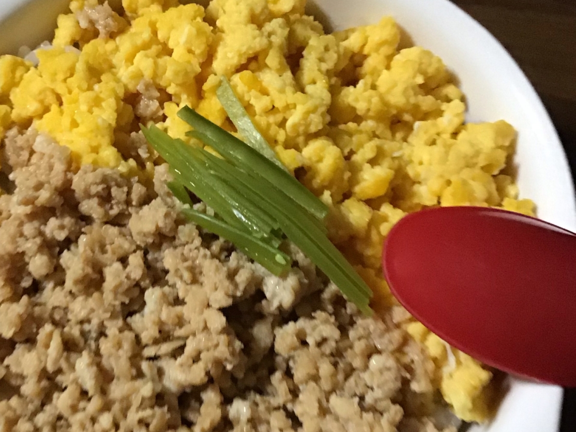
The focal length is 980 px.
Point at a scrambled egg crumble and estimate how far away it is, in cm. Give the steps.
Position in the image: (291, 100)
Edge pixels: (6, 54), (531, 203)
Apparent size = sqrt((531 - 6)^2 + (203 - 54)^2) = 546 px
Actual size ≈ 11.5 cm
Distance = focal length * actual size / apparent size = 980 * 11.5 / 546 = 20.6 cm
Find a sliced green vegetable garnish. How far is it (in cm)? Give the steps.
Position in the image: (252, 201)
Edge pixels: (142, 127), (370, 296)
Apparent size = sqrt((370 - 142)^2 + (296 - 127)^2) = 284 px
Actual size ≈ 5.7 cm
Distance = focal length * actual size / apparent size = 980 * 5.7 / 284 = 19.7 cm
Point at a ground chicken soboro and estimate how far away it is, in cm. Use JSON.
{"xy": [171, 355], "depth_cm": 19.5}
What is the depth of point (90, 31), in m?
0.21
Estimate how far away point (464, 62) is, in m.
0.21
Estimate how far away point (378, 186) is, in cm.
20.5
